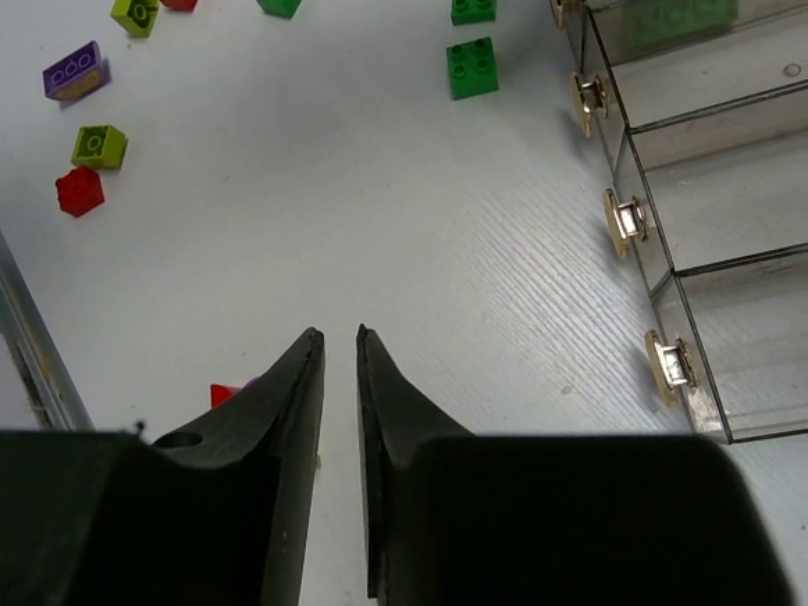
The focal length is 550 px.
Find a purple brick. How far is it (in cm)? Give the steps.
Pixel: (79, 71)
Edges: (64, 57), (85, 94)
Span in the image = √((85 − 64)² + (94 − 57)²) = 43 px
Real span ≈ 4.0 cm
Distance = focal length × real span / span in the image = 550 × 4.0 / 43 = 51.2 cm
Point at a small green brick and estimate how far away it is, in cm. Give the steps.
Pixel: (472, 63)
Edges: (466, 43), (477, 94)
Span in the image = √((477 − 466)² + (94 − 43)²) = 52 px
Real span ≈ 3.6 cm
Distance = focal length × real span / span in the image = 550 × 3.6 / 52 = 38.1 cm
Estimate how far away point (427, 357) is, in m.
0.350
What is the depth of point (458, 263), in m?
0.359
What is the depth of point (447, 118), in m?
0.388
